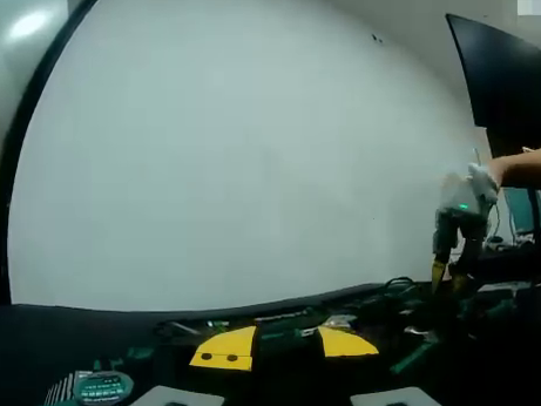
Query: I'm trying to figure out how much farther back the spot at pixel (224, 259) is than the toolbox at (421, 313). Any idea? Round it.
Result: 39 centimetres.
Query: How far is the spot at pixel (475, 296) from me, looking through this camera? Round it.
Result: 28 centimetres.
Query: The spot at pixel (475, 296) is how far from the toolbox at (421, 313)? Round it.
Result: 12 centimetres.
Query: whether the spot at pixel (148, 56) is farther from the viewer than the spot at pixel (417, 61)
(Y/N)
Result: N.
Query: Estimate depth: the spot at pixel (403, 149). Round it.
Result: 113 centimetres.
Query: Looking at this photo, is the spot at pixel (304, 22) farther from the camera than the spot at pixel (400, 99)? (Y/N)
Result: N.
